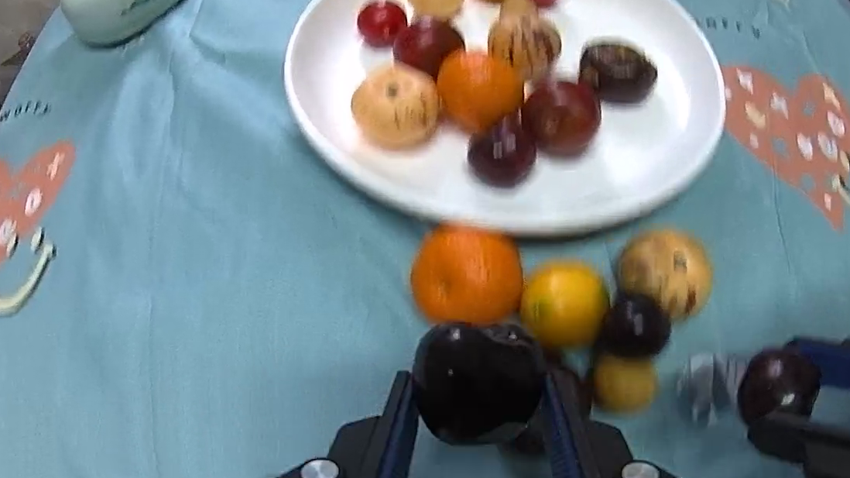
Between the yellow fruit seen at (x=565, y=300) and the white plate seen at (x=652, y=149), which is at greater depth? The white plate
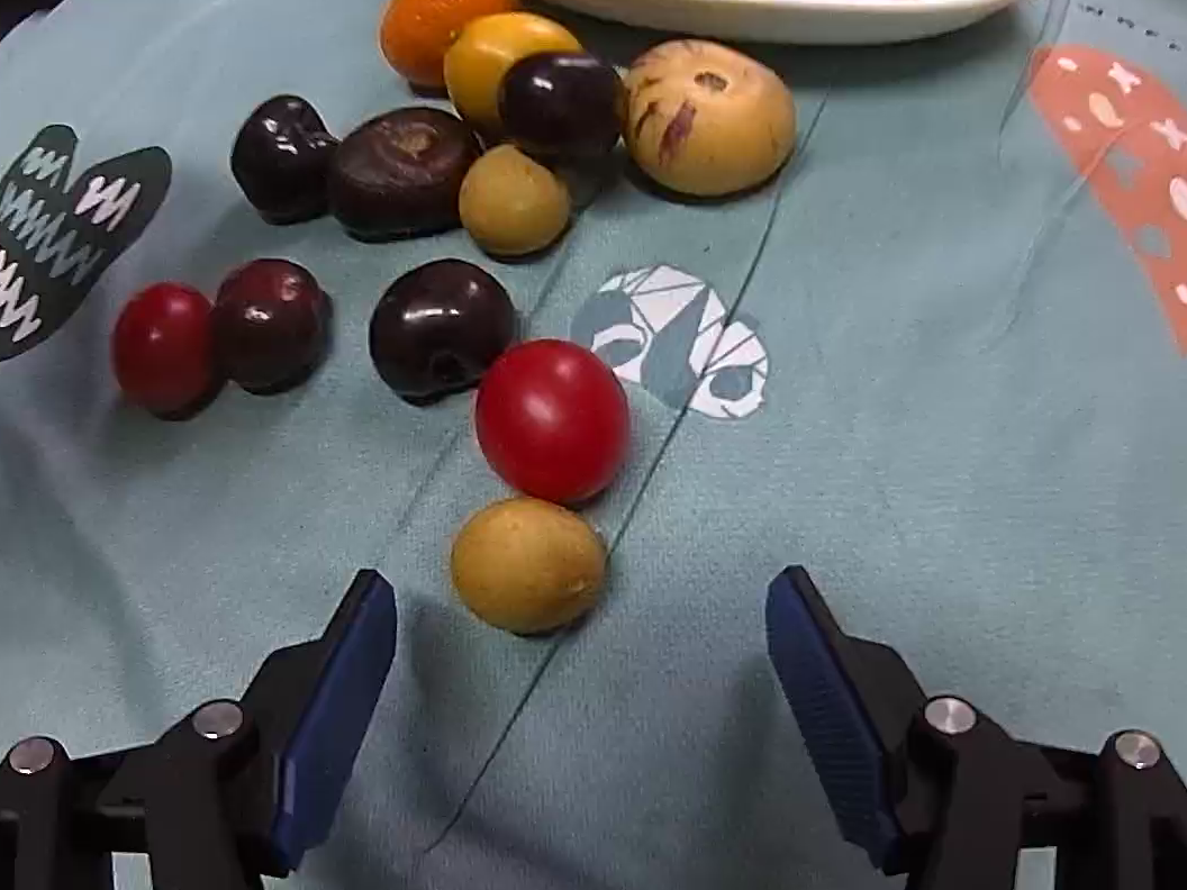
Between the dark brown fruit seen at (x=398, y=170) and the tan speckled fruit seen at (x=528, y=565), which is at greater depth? The dark brown fruit
